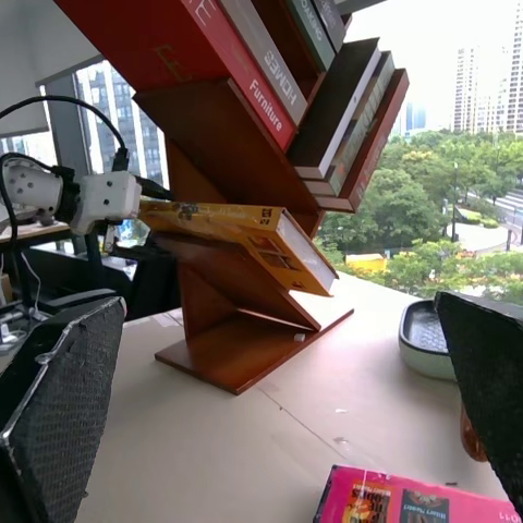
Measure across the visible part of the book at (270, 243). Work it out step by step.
True size: about 18.6 cm
Edges: (180, 203), (334, 271)
Size in pixels = sqrt((334 - 180)^2 + (271 - 203)^2) = 168 px
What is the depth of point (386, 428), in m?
0.413
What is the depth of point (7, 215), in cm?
41.9
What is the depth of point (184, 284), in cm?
59.4
